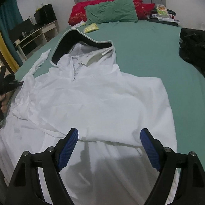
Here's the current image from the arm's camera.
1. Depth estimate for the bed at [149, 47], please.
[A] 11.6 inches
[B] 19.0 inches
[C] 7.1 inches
[A]
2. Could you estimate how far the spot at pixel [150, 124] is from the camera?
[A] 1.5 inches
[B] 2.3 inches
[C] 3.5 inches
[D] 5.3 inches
[D]
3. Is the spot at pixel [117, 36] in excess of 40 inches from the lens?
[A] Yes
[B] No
[B]
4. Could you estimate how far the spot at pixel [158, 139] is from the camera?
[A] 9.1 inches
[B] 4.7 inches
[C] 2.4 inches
[B]
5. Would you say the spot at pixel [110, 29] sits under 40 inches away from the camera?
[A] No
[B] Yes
[B]
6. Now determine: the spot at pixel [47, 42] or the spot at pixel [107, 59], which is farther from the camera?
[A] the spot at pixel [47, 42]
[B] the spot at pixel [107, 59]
[A]
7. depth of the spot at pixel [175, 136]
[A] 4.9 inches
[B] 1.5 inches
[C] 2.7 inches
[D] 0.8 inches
[A]
